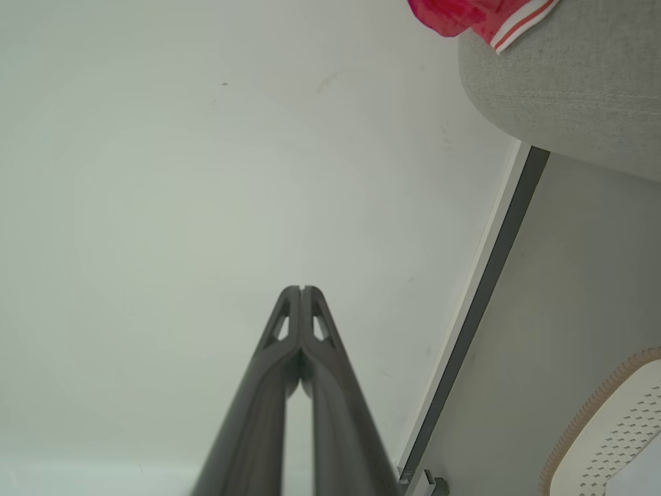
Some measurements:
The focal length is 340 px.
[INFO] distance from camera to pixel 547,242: 65 cm.
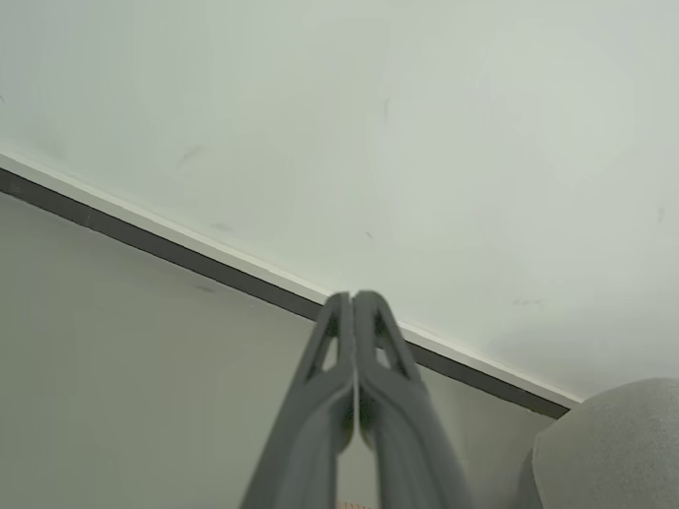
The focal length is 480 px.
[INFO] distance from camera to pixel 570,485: 58 cm.
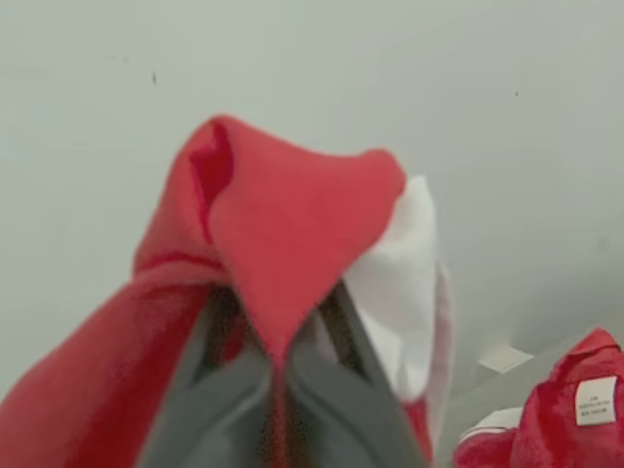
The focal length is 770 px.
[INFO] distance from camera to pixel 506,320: 116 cm.
